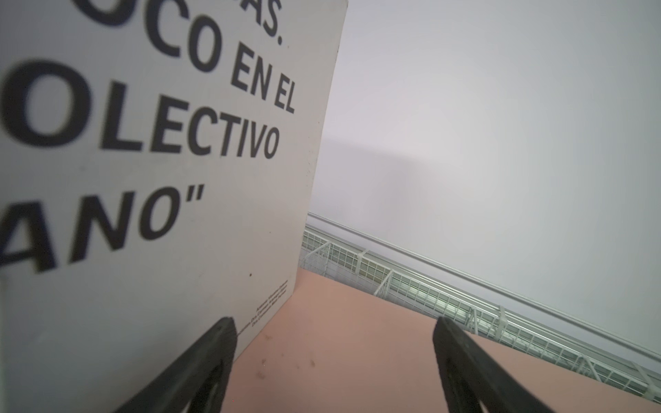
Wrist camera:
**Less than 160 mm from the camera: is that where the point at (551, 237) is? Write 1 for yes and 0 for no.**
0

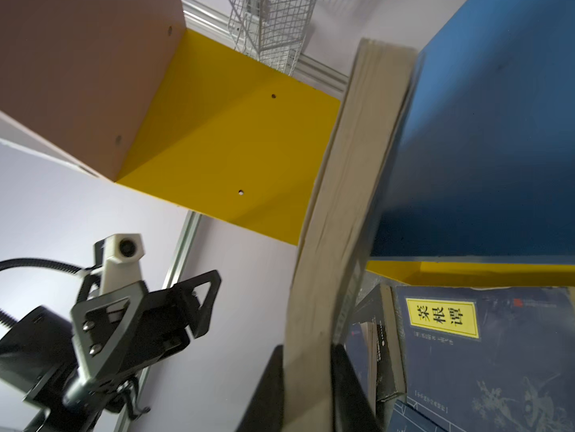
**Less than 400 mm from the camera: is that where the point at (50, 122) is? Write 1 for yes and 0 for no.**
1

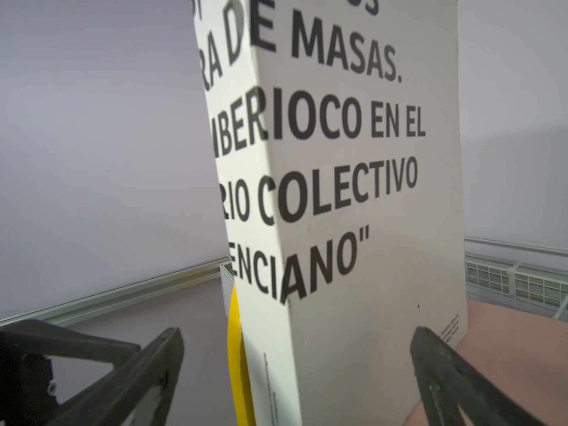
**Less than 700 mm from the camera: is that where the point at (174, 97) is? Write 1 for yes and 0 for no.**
1

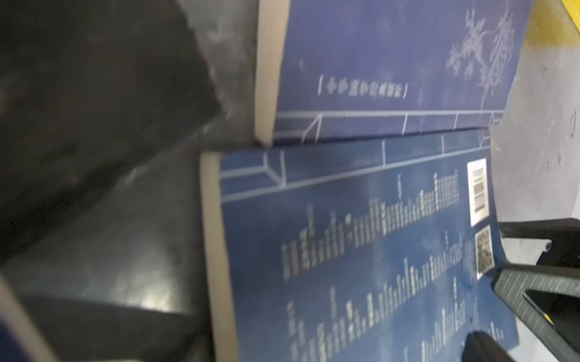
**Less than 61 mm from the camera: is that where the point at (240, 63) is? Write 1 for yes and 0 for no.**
0

